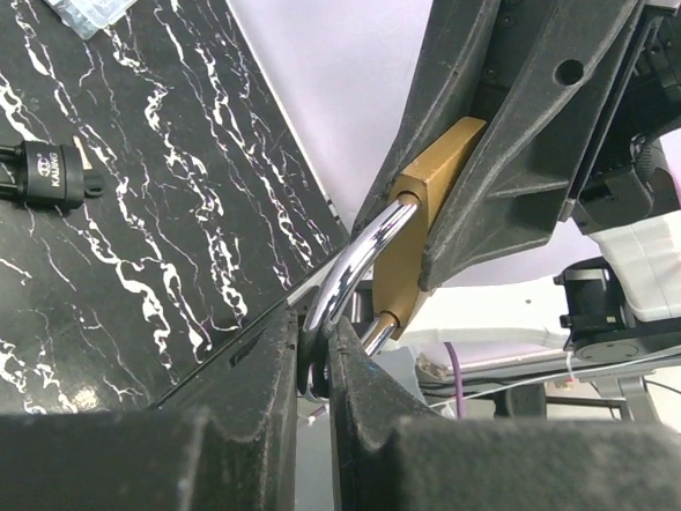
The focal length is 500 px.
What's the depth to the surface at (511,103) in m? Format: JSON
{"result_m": 0.159}
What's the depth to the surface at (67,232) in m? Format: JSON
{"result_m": 0.449}
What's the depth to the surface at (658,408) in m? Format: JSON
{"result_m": 0.754}
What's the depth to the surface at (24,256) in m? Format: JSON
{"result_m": 0.414}
